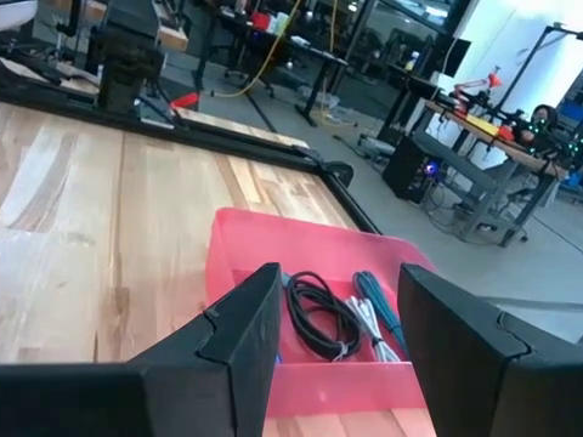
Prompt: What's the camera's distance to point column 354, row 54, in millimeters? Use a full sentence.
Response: Relative to the camera, point column 354, row 54 sits at a depth of 4759mm.

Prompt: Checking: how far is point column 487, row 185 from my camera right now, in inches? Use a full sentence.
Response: The camera sees point column 487, row 185 at a depth of 123.3in.

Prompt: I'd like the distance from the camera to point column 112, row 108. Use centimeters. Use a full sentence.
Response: From the lens, point column 112, row 108 is about 59.7cm away.

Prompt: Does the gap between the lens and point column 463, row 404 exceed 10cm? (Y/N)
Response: N.

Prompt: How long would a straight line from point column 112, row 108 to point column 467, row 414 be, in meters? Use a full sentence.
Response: The distance of point column 112, row 108 from point column 467, row 414 is about 0.639m.

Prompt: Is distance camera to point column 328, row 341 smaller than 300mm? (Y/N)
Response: N.

